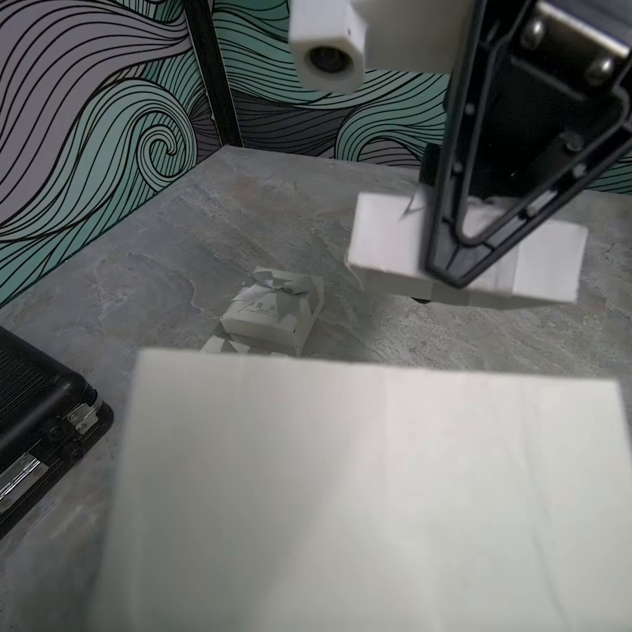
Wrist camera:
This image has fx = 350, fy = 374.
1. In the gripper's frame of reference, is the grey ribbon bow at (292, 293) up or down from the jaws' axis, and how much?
Down 4.0 centimeters
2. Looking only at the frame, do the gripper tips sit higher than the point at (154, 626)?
Yes
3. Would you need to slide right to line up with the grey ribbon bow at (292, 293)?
No
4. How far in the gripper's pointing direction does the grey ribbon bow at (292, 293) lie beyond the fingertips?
24.6 centimeters
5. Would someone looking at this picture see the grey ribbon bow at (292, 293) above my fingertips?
Yes
